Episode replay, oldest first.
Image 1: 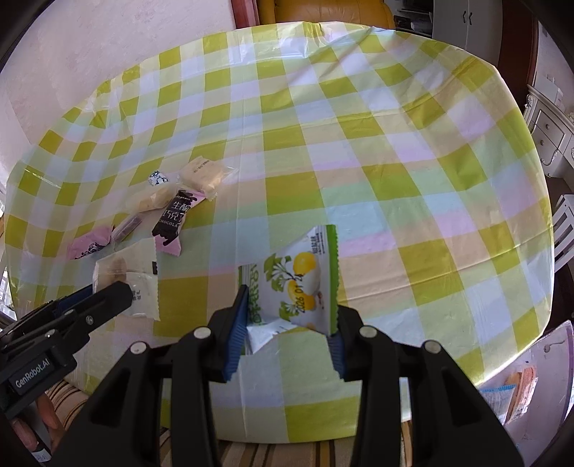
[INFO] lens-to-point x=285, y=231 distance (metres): 0.201
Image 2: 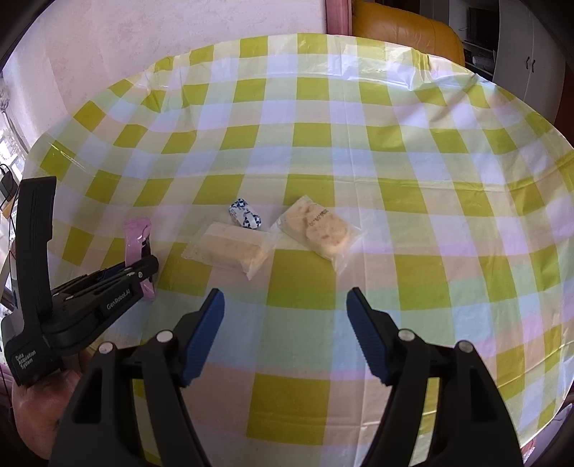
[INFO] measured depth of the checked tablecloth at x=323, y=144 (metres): 0.291
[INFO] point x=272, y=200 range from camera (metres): 0.244
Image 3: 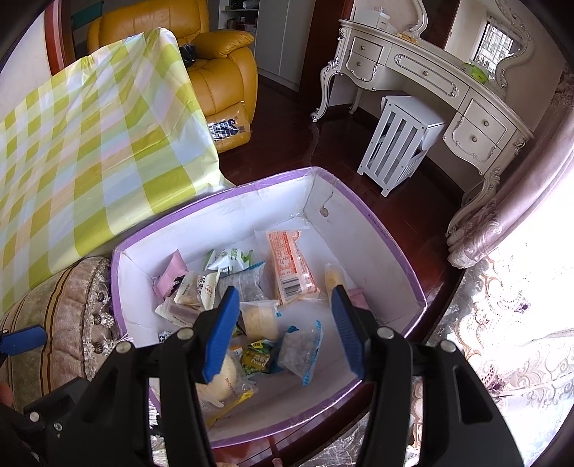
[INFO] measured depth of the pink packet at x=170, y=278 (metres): 0.270
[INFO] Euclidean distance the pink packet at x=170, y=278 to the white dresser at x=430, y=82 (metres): 1.230
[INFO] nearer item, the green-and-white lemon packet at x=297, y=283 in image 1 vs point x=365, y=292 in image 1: green-and-white lemon packet at x=297, y=283 in image 1
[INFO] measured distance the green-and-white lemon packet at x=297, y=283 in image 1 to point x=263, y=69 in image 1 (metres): 0.453
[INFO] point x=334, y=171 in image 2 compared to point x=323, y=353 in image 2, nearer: point x=323, y=353 in image 2
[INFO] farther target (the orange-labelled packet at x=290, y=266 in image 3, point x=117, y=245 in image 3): orange-labelled packet at x=290, y=266 in image 3
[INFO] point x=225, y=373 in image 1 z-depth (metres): 0.064
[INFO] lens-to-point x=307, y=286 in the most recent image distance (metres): 0.280
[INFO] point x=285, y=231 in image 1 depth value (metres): 0.201
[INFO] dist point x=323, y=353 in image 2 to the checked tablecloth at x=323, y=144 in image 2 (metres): 0.262
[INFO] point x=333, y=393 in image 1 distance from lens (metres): 0.123
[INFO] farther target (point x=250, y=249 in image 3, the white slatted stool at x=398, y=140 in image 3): white slatted stool at x=398, y=140 in image 3
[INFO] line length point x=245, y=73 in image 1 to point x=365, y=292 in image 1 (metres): 0.452
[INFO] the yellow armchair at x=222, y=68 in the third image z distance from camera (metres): 0.785
